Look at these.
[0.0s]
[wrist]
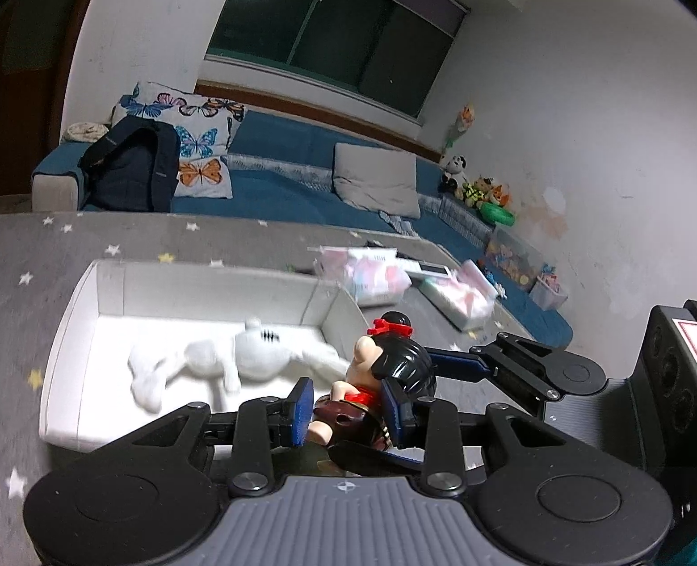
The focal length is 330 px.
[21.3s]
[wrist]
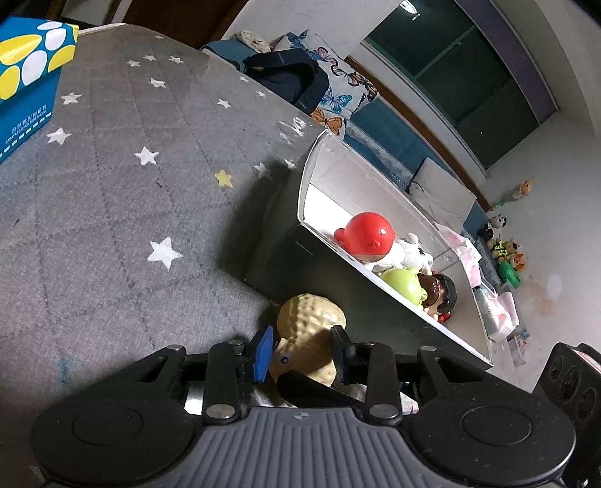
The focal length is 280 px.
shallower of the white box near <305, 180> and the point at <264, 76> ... the white box near <305, 180>
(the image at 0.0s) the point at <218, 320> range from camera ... 355 millimeters
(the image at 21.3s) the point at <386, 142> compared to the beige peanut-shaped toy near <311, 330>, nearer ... the beige peanut-shaped toy near <311, 330>
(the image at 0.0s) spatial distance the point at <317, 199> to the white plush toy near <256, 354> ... 1625 millimeters
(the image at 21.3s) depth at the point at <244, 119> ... 340 millimeters
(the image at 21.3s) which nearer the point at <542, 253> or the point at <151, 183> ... the point at <151, 183>
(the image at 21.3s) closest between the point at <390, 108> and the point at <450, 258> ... the point at <450, 258>
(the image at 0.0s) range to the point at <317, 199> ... 1817 millimeters
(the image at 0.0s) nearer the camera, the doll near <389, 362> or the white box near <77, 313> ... the doll
